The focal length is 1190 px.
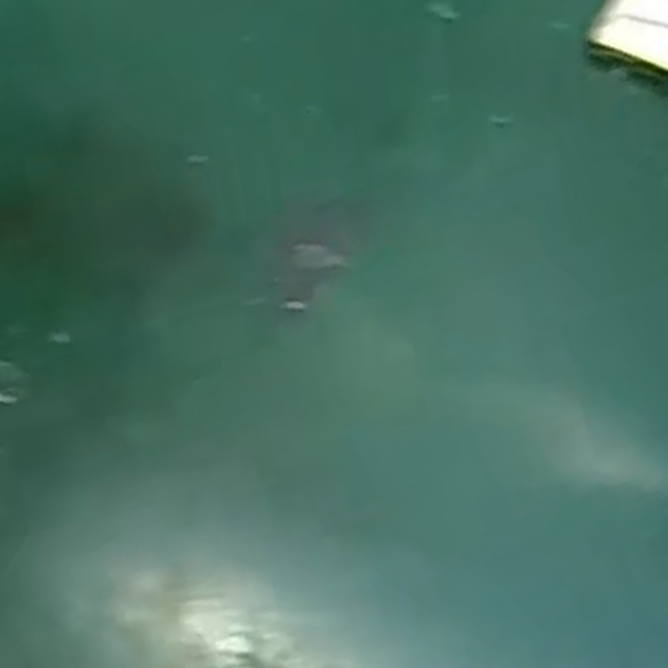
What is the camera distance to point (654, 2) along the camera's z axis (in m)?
0.505

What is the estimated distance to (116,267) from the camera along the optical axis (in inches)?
17.57

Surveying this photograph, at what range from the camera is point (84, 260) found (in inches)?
17.62

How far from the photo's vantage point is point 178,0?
54.2cm

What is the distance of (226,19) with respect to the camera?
21.10 inches

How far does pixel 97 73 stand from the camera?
51.8cm
